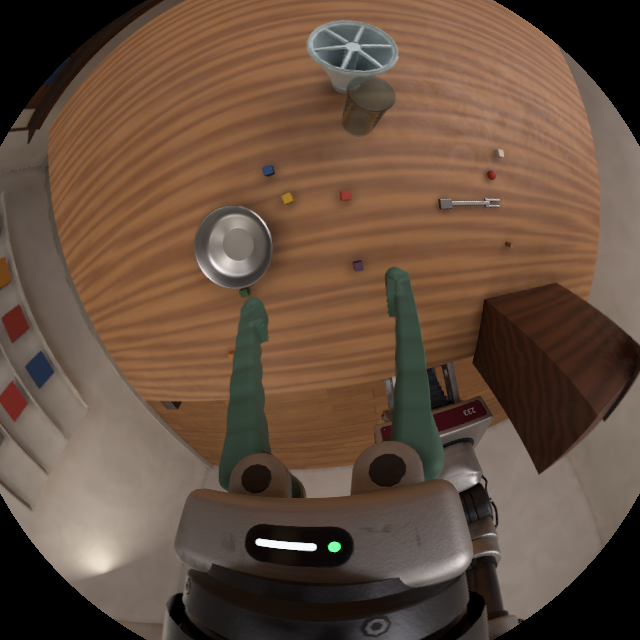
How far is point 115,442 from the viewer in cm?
136.8

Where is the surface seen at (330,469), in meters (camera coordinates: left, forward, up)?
(-0.142, 2.482, -2.015)

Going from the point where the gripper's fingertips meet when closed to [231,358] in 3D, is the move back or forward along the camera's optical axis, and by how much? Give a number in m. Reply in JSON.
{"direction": "forward", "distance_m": 0.351}

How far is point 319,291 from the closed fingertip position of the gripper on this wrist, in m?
0.283

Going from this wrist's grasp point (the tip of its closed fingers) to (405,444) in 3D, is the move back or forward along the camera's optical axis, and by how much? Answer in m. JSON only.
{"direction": "back", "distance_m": 0.124}

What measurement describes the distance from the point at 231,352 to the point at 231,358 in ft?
0.051

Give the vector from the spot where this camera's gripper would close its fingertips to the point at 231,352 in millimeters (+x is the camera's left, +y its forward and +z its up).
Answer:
(229, 351, -103)

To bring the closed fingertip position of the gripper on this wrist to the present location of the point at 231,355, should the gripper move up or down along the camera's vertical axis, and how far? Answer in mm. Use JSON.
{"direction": "down", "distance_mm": 109}

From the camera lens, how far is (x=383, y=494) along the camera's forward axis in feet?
0.096

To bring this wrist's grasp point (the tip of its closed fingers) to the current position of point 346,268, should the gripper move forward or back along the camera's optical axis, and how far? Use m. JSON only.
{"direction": "forward", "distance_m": 0.255}

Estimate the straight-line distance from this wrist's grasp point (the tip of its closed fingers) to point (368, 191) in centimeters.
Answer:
29.4

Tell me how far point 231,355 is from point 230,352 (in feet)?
0.033

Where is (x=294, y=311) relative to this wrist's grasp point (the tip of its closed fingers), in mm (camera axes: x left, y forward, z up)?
(59, 304, -1)

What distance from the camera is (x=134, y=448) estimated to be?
1590 mm

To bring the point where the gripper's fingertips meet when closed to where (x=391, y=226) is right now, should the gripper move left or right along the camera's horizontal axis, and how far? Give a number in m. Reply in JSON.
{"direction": "right", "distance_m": 0.135}

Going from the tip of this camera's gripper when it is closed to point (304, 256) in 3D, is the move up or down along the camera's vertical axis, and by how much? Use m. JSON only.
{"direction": "up", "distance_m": 0.104}

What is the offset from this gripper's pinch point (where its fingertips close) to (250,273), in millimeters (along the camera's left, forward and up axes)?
(141, 242, 72)

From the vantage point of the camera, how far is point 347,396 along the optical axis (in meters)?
1.737
